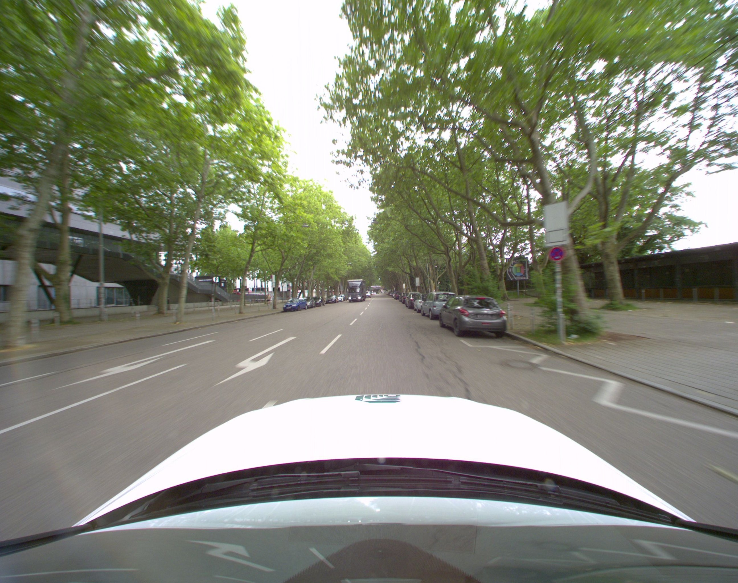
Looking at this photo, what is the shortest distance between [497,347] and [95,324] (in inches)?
913

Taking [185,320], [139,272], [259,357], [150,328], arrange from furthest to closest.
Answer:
[139,272]
[185,320]
[150,328]
[259,357]

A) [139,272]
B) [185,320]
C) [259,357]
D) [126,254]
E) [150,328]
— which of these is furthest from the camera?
[139,272]

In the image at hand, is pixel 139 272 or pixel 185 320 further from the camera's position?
pixel 139 272

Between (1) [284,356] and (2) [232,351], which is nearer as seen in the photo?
(1) [284,356]

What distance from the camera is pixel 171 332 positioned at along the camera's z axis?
1375 cm

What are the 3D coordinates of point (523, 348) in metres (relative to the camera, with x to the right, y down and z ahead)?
(4.10, 1.60, 7.58)

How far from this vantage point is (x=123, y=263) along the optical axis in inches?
1099

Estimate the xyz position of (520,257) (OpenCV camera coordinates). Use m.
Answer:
(18.33, -4.03, 34.47)

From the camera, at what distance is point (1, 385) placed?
17.8 ft

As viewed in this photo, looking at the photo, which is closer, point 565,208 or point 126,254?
point 565,208

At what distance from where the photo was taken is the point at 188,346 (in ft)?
29.0

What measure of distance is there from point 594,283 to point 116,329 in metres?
40.1

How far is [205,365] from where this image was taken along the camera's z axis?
6.07 m

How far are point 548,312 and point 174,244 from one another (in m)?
28.1

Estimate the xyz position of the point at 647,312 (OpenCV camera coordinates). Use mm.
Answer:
(12724, 1044, 12876)

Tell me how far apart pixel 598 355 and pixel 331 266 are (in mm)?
53863

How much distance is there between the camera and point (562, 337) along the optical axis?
7603 millimetres

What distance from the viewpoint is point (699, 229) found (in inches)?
1129

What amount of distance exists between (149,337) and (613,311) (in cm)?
2220

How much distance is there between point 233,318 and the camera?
66.5 feet

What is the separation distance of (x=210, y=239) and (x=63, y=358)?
2149 cm

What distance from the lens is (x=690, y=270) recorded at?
1911 cm
